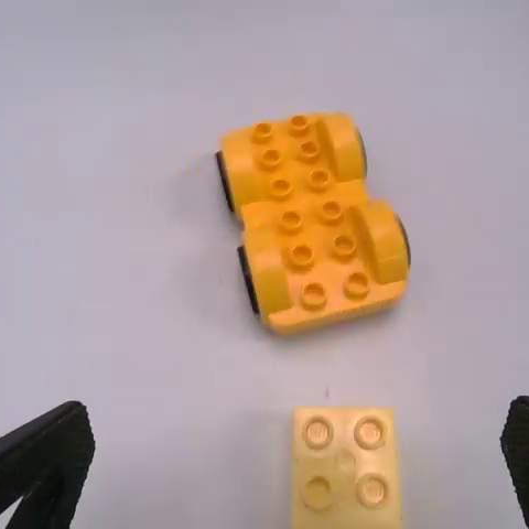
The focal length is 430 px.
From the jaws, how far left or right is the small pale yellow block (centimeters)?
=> Around 1.4 centimetres right.
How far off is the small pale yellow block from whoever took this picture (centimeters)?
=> Close to 12.7 centimetres.
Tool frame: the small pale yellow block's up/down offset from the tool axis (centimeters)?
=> Target offset 3.6 centimetres down.
